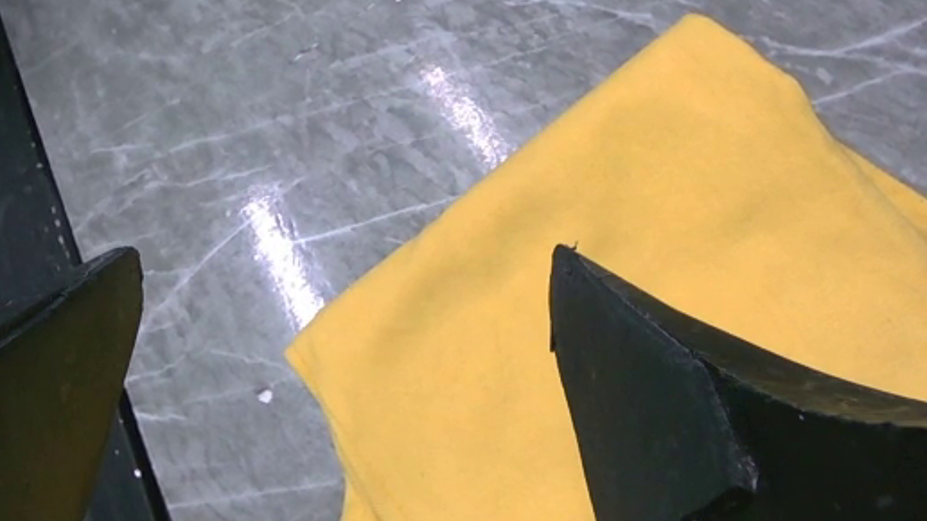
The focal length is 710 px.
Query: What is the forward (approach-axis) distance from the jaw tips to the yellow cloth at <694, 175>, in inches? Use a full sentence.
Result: Looking down the gripper's axis, the fingertips are behind the yellow cloth at <694, 175> by 4.5 in.
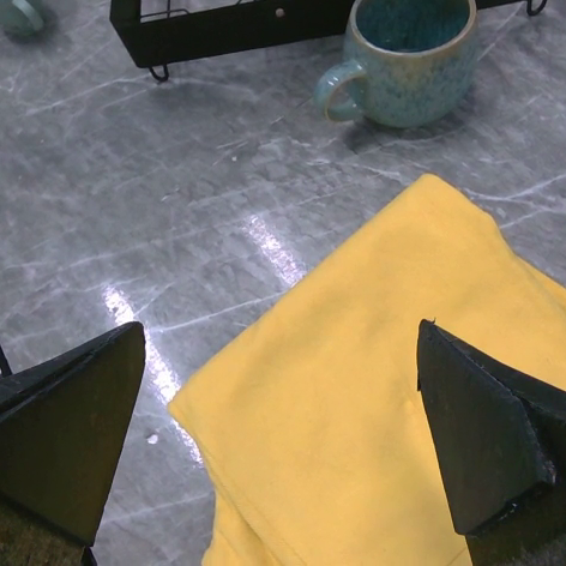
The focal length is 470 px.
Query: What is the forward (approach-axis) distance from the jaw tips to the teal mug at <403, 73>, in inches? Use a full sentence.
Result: Looking down the gripper's axis, the fingertips are behind the teal mug at <403, 73> by 9.9 in.
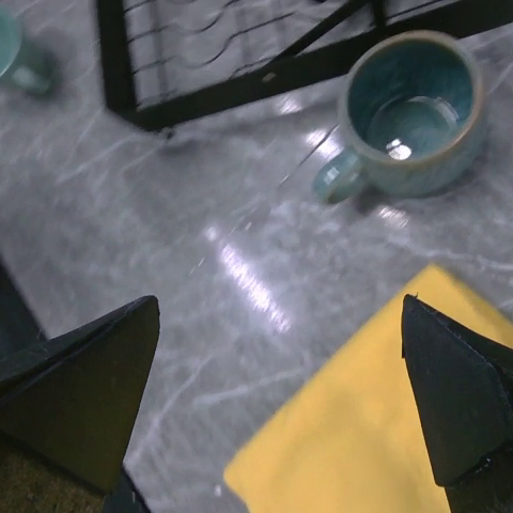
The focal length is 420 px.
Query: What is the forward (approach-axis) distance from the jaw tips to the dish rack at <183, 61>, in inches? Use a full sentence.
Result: Looking down the gripper's axis, the fingertips are behind the dish rack at <183, 61> by 13.4 in.
